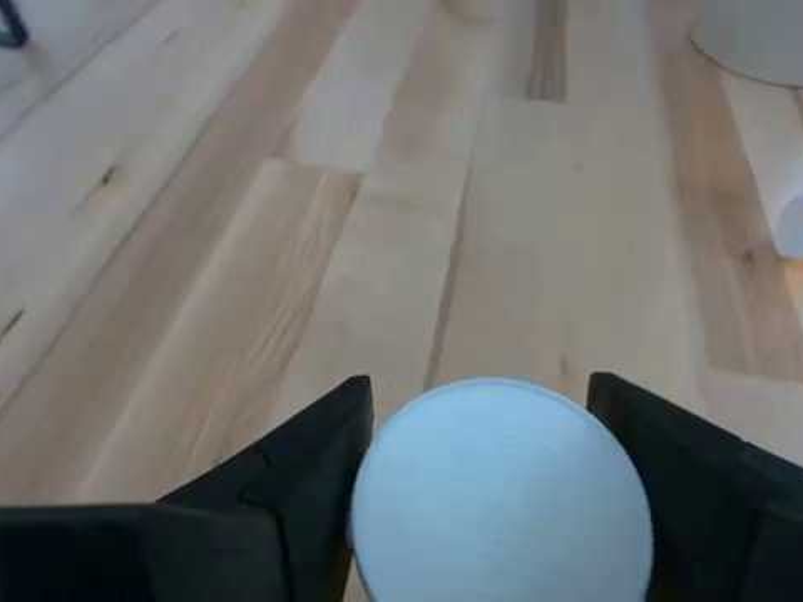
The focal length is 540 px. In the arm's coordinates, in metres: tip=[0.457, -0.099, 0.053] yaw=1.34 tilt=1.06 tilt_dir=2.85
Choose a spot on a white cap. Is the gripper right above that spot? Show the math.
White cap: at (499, 492)
Where the gripper would land: (478, 400)
Gap right in the image: about 0.000 m
Gap up in the image: about -0.024 m
Image right, in the arm's axes = (cos(yaw), sin(yaw)) = (cos(1.34), sin(1.34)) = (0.229, 0.973)
Image up, in the arm's axes = (-sin(yaw), cos(yaw)) = (-0.973, 0.229)
Move = gap right * image right + gap up * image up = 0.000 * (0.229, 0.973) + (-0.024) * (-0.973, 0.229) = (0.023, -0.005) m
Target = tip + move = (0.457, -0.099) + (0.023, -0.005) = (0.480, -0.104) m
Length of the move = sqrt(0.023^2 + (-0.005)^2) = 0.024 m
Lined up (within 0.02 m)? 0.024 >= 0.02, so no
